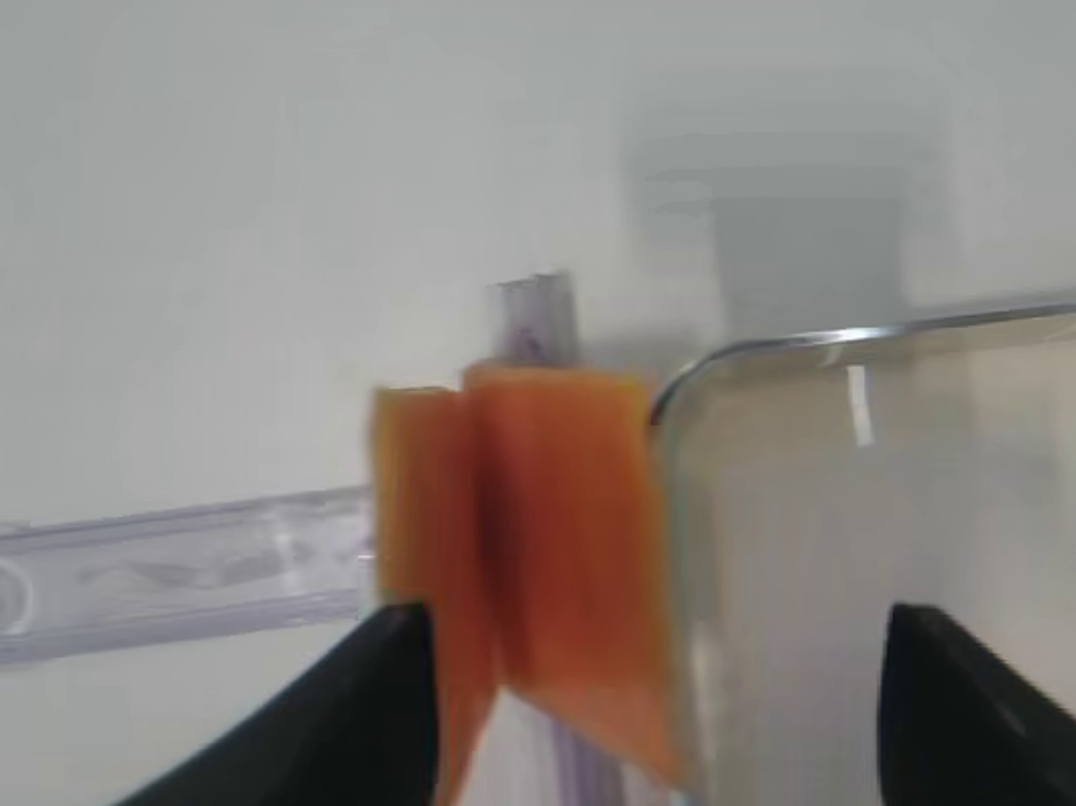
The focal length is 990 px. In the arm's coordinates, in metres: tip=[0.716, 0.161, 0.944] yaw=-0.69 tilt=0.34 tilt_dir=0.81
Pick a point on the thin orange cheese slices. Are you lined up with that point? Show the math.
Thin orange cheese slices: pixel (542, 583)
Spot straight below the gripper: (646, 546)
Gap right in the image ≈ -0.023 m
Gap up in the image ≈ -0.013 m
Image right, in the arm's axes = (cos(yaw), sin(yaw)) = (cos(-0.69), sin(-0.69)) = (0.771, -0.637)
Image up, in the arm's axes = (-sin(yaw), cos(yaw)) = (0.637, 0.771)
Move = gap right × image right + gap up × image up = -0.023 × (0.771, -0.637) + (-0.013) × (0.637, 0.771) = (-0.026, 0.005) m
Goal = tip + move = (0.716, 0.161) + (-0.026, 0.005) = (0.690, 0.166) m
Length of the move = √((-0.026)² + 0.005²) = 0.026 m
Lined up (within 0.02 m)? 0.026 ≥ 0.02, so no
